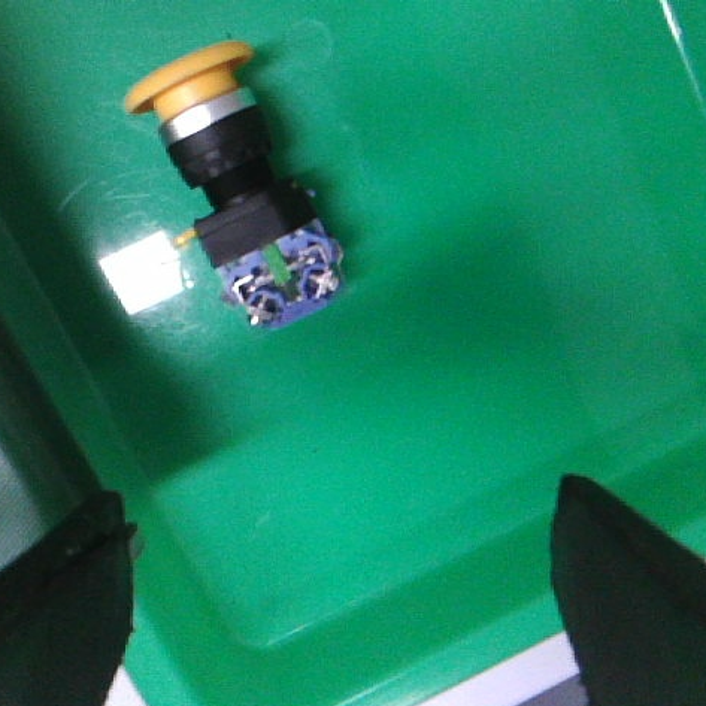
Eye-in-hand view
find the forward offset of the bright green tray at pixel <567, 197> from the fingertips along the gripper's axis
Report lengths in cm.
14.7
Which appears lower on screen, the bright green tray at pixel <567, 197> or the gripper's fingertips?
the gripper's fingertips
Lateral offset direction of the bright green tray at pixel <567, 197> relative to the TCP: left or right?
right
